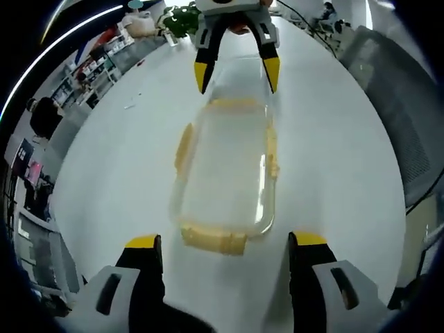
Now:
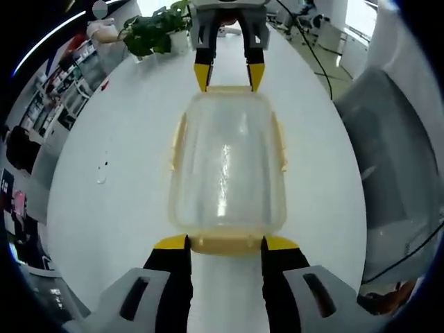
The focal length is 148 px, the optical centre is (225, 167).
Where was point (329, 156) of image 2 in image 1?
[333, 78]
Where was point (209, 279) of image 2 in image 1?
[217, 151]
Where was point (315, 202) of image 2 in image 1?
[325, 97]
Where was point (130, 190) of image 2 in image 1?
[158, 101]
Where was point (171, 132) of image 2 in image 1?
hidden
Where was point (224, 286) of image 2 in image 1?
[233, 159]
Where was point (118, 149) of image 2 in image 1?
[154, 85]
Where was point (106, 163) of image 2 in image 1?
[139, 95]
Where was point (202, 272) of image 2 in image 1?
[210, 144]
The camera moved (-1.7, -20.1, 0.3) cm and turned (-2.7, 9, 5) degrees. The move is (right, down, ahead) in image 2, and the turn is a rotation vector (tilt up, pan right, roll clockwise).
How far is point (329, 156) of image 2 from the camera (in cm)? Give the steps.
Match in image 1: (333, 78)
Lens distortion: too large to triangulate
Depth ~ 23.1 cm
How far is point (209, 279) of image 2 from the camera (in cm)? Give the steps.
Match in image 1: (217, 151)
Lens distortion: too large to triangulate
Depth ~ 17.8 cm
